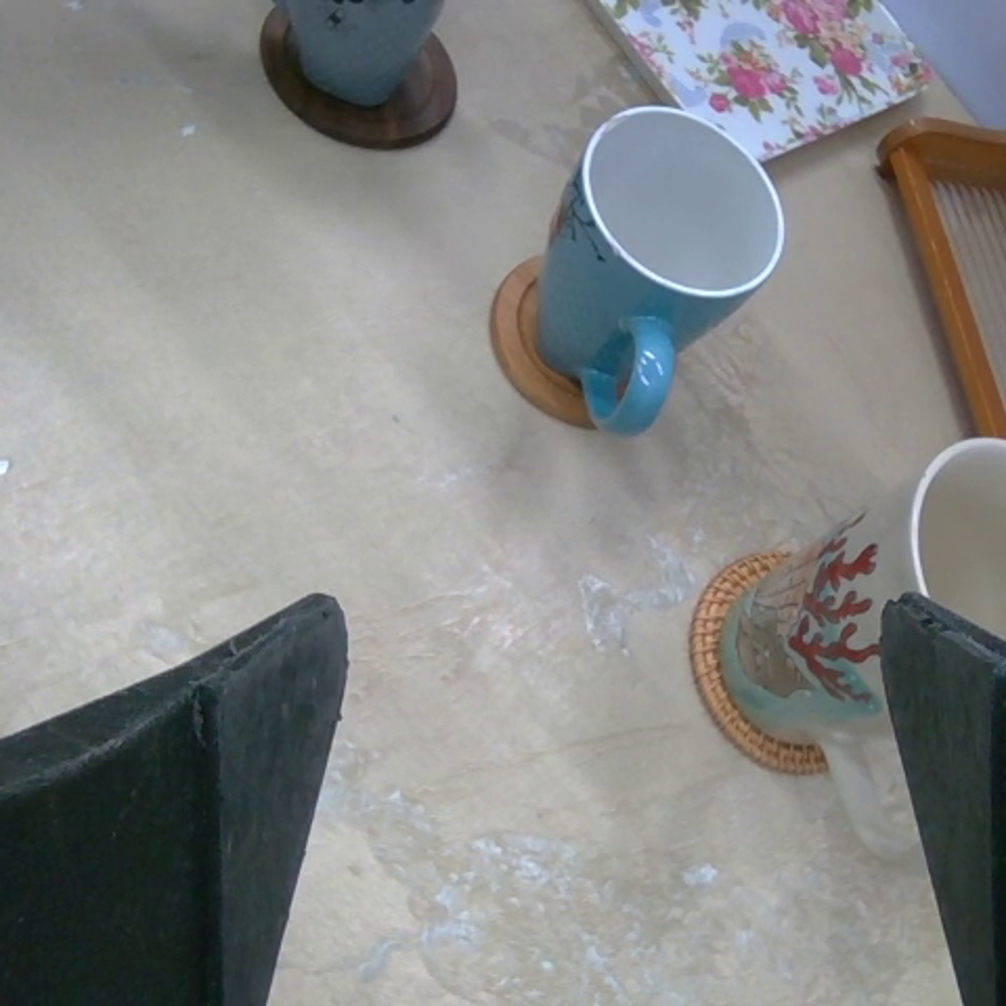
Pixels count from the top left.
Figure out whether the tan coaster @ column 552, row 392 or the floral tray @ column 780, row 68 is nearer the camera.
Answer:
That's the tan coaster.
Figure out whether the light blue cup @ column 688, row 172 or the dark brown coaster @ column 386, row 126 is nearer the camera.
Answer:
That's the light blue cup.
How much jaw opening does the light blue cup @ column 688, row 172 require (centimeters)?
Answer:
It measures about 7.0 centimeters.
